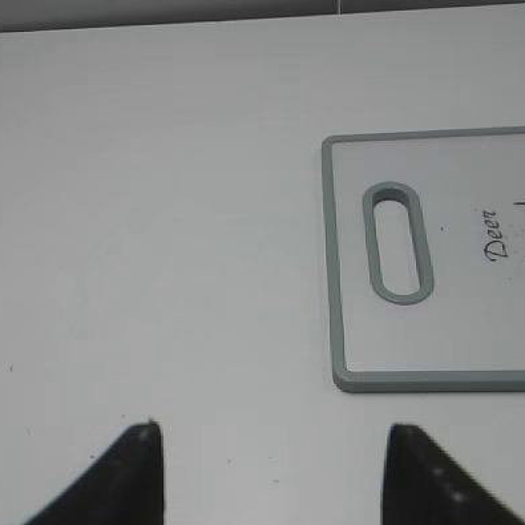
[request] What's the z-distance of the handle at [388, 192] from the camera?
A. 210.0cm
B. 99.6cm
C. 47.3cm
D. 22.4cm
[reply] C. 47.3cm
[request] Should the hand be moved left or right to match up with the handle at [388, 192]?
A. left
B. right
[reply] B. right
